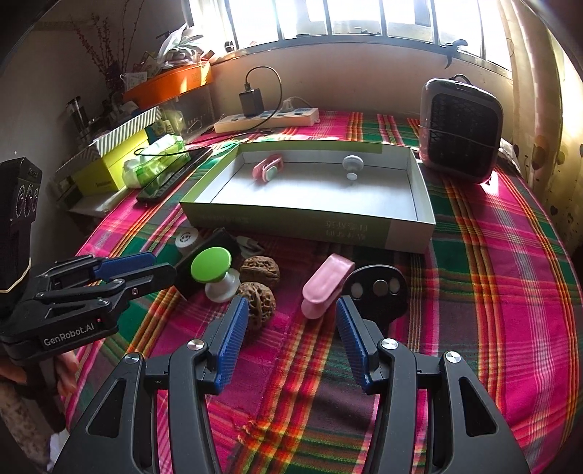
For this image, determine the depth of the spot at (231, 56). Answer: approximately 19.3 in
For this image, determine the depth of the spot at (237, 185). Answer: approximately 11.3 in
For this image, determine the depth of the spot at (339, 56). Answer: approximately 16.3 in
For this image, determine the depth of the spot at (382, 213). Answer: approximately 8.3 in
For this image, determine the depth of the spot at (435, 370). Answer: approximately 2.4 in
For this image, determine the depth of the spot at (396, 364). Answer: approximately 2.5 in
